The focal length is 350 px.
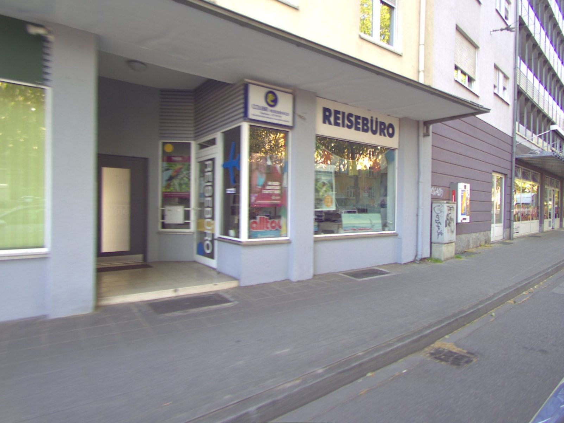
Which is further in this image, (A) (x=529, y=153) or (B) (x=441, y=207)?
(A) (x=529, y=153)

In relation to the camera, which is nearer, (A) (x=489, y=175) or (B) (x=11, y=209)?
(B) (x=11, y=209)

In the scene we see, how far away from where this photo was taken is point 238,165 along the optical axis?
222 inches

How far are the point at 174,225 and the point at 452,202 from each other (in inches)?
265

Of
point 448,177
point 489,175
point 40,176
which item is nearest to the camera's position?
point 40,176

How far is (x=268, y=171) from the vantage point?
585 cm

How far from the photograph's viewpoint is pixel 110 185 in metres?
6.89

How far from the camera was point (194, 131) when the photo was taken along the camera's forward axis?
725 centimetres

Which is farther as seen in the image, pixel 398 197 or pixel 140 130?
pixel 398 197

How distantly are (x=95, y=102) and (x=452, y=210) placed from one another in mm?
7745

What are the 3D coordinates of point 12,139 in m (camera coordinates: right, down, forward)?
(-3.26, -0.85, 4.36)

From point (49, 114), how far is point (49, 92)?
24 cm

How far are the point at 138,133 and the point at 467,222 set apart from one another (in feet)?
29.4

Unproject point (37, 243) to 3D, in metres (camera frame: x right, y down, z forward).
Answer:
(-3.06, 0.39, 4.49)

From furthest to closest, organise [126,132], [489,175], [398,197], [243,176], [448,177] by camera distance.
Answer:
[489,175]
[448,177]
[398,197]
[126,132]
[243,176]

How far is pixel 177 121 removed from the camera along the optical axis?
7.23m

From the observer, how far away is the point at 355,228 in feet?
23.5

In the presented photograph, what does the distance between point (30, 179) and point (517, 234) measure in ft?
52.7

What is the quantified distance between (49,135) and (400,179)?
6393mm

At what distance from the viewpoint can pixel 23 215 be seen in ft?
14.5

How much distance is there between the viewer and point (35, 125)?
447cm

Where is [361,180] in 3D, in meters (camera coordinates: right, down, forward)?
(2.14, -0.80, 9.34)

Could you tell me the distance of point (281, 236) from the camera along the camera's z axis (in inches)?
235
